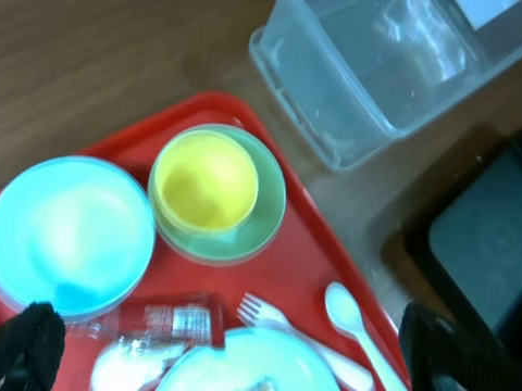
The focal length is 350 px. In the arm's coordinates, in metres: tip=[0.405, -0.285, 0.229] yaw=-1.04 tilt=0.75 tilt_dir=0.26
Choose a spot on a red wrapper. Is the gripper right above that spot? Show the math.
Red wrapper: at (172, 319)
Going straight down, the gripper lands at: (169, 300)
Offset right in the image ≈ 0.002 m
Offset up in the image ≈ -0.015 m
Image right, in the arm's axes = (cos(yaw), sin(yaw)) = (cos(-1.04), sin(-1.04)) = (0.506, -0.862)
Image up, in the arm's axes = (-sin(yaw), cos(yaw)) = (0.862, 0.506)
Move = offset right × image right + offset up × image up = 0.002 × (0.506, -0.862) + (-0.015) × (0.862, 0.506) = (-0.012, -0.009) m
Goal = tip + move = (0.405, -0.285) + (-0.012, -0.009) = (0.393, -0.294) m
Distance to move = √((-0.012)² + (-0.009)²) = 0.015 m
Lined up (within 0.02 m)? 0.015 < 0.02, so yes
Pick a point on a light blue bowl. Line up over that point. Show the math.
Light blue bowl: at (69, 235)
Going straight down, the gripper lands at: (169, 300)
Offset right in the image ≈ -0.083 m
Offset up in the image ≈ 0.050 m
Image right, in the arm's axes = (cos(yaw), sin(yaw)) = (cos(-1.04), sin(-1.04)) = (0.506, -0.862)
Image up, in the arm's axes = (-sin(yaw), cos(yaw)) = (0.862, 0.506)
Move = offset right × image right + offset up × image up = -0.083 × (0.506, -0.862) + 0.050 × (0.862, 0.506) = (0.001, 0.097) m
Goal = tip + move = (0.405, -0.285) + (0.001, 0.097) = (0.406, -0.188) m
Distance to move = √(0.001² + 0.097²) = 0.097 m
Lined up already (within 0.02 m)? 0.097 ≥ 0.02, so no
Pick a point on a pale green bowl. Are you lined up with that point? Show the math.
Pale green bowl: at (259, 235)
Going straight down, the gripper lands at: (169, 300)
Offset right in the image ≈ 0.071 m
Offset up in the image ≈ 0.054 m
Image right, in the arm's axes = (cos(yaw), sin(yaw)) = (cos(-1.04), sin(-1.04)) = (0.506, -0.862)
Image up, in the arm's axes = (-sin(yaw), cos(yaw)) = (0.862, 0.506)
Move = offset right × image right + offset up × image up = 0.071 × (0.506, -0.862) + 0.054 × (0.862, 0.506) = (0.082, -0.034) m
Goal = tip + move = (0.405, -0.285) + (0.082, -0.034) = (0.487, -0.319) m
Distance to move = √(0.082² + (-0.034)²) = 0.089 m
Lined up (within 0.02 m)? 0.089 ≥ 0.02, so no
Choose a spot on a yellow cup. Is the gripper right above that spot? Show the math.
Yellow cup: at (204, 181)
Going straight down, the gripper lands at: (169, 300)
Offset right in the image ≈ 0.025 m
Offset up in the image ≈ 0.102 m
Image right, in the arm's axes = (cos(yaw), sin(yaw)) = (cos(-1.04), sin(-1.04)) = (0.506, -0.862)
Image up, in the arm's axes = (-sin(yaw), cos(yaw)) = (0.862, 0.506)
Move = offset right × image right + offset up × image up = 0.025 × (0.506, -0.862) + 0.102 × (0.862, 0.506) = (0.101, 0.030) m
Goal = tip + move = (0.405, -0.285) + (0.101, 0.030) = (0.506, -0.255) m
Distance to move = √(0.101² + 0.030²) = 0.105 m
Lined up (within 0.02 m)? 0.105 ≥ 0.02, so no
